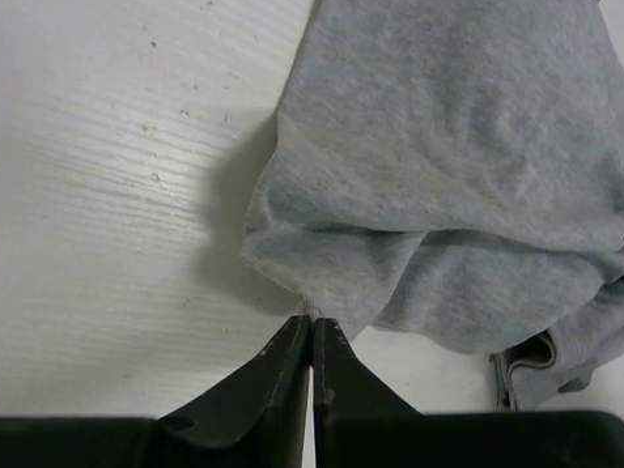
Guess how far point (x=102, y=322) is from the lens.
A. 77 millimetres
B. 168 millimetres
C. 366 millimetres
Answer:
B. 168 millimetres
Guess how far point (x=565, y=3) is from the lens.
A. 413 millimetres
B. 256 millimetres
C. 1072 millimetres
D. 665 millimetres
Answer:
B. 256 millimetres
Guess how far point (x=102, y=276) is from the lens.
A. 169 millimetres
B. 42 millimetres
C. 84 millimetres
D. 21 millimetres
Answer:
A. 169 millimetres
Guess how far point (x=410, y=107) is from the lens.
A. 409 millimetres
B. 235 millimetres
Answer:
B. 235 millimetres
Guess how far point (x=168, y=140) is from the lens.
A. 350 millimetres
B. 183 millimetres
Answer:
B. 183 millimetres
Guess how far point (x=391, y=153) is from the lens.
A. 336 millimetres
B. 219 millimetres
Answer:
B. 219 millimetres
